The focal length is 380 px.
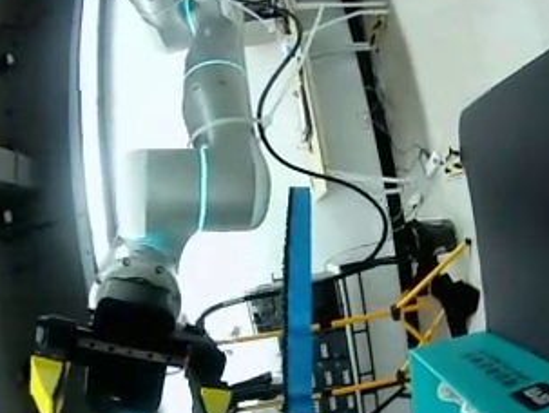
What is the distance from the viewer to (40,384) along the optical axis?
158mm

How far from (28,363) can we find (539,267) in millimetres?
3493

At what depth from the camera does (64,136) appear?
3042 mm

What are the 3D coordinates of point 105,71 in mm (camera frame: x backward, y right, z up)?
(-3325, -1625, 1384)

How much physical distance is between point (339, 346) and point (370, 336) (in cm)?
48.1

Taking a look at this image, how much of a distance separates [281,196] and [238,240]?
1.685 ft

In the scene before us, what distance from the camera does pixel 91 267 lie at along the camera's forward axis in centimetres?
272.5

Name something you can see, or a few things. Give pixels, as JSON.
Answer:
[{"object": "insole", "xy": [301, 384]}]

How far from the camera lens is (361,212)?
10.528 feet

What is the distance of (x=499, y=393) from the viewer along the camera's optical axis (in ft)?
1.191

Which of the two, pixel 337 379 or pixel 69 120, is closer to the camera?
pixel 337 379

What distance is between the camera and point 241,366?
9.910 ft

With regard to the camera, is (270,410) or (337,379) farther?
(270,410)

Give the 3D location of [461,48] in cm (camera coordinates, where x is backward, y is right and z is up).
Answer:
(-177.2, 97.0, 90.9)

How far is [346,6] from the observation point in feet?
8.970

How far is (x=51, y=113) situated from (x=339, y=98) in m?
2.643

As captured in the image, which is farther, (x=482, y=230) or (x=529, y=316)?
(x=482, y=230)

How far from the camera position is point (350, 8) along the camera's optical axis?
2.820 m
